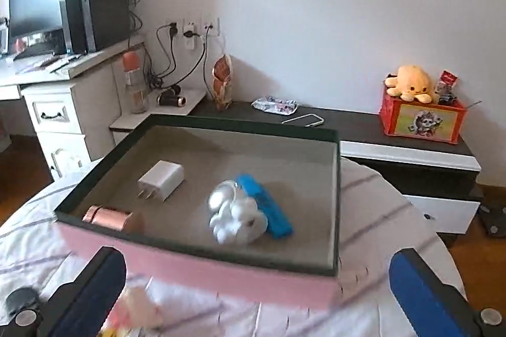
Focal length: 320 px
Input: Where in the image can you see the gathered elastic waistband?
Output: I can't tell, because I don't see any gathered elastic waistband.
Input: What's the camera's distance to the pink-sided tray located at (210, 274)? Reply in plain English.
Output: The camera is 0.252m from the pink-sided tray located at (210, 274).
Input: Tell me how far into the scene the low dark cabinet located at (404, 144) sits, measured from the camera. Reply in plain English.
Output: Estimated at 1.102m.
